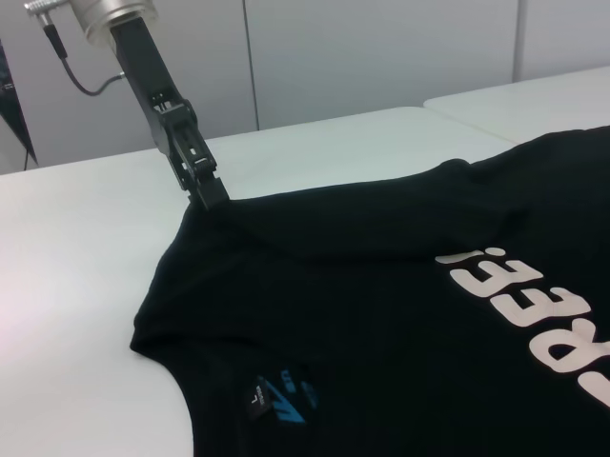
Question: Camera-to-surface at 378,369 range, in centimetres?
Answer: 31.4 centimetres

Question: How far is the surface at 110,262 from me, looking through this camera, in centimetres?
Answer: 45.6 centimetres

Question: Estimate depth: the surface at 589,38. I need it in centimetres.
Answer: 91.2 centimetres

Question: Is it the surface at 425,34 or the surface at 135,162 that's closer to the camera?
Answer: the surface at 135,162

